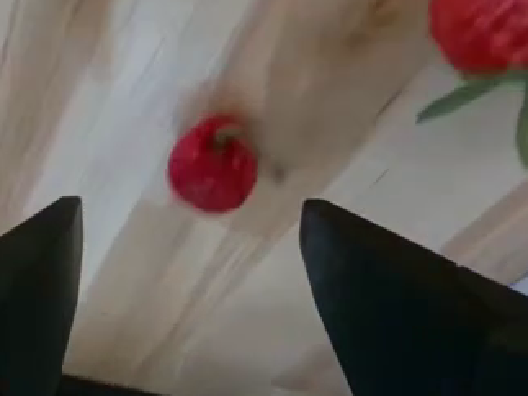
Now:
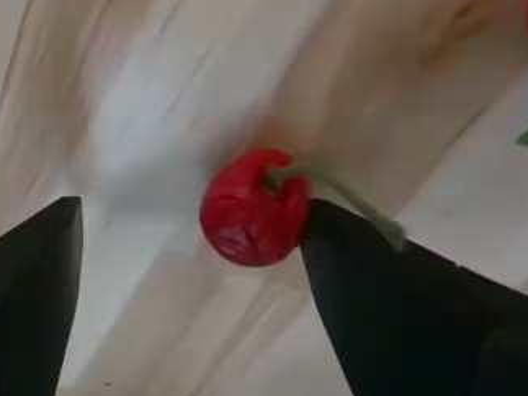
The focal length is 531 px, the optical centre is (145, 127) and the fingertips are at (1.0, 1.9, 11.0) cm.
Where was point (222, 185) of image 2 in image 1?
[182, 149]
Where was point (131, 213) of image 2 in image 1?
[112, 167]
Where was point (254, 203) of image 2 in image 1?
[208, 164]
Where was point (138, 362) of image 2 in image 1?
[127, 295]
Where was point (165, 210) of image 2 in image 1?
[140, 165]
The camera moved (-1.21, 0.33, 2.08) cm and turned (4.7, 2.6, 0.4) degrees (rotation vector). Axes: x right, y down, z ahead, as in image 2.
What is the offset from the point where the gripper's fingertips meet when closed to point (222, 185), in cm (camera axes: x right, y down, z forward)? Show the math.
In image 1: (182, 149)
Lens distortion: small
With the camera's turn undone = (182, 149) rotated by (-4.7, -2.6, -0.4) degrees = (158, 193)
Shift in x = 158 - 222 = -64 px
Pixels from centre = 158 - 145 = 13 px
Depth = (focal length * move right - pixels from centre * move ahead) / shift = (531 * (-1.21) - 13 * 2.08) / (-64) = (-642.51 - 27.04) / (-64) = -669.55 / (-64) = 10.5 cm
Right of the camera = (x - centre x) * depth / focal length = (222 - 145) * 10.5 / 531 = 1.5 cm
Down from the camera = (y - centre y) * depth / focal length = (185 - 127) * 10.5 / 531 = 1.1 cm
Offset = (right, down, depth) - fingertips = (1.5, 1.1, 10.5) - (1.0, 1.9, 11.0) = (0.5, -0.8, -0.5) cm
Would the fingertips close on that exact spot? yes
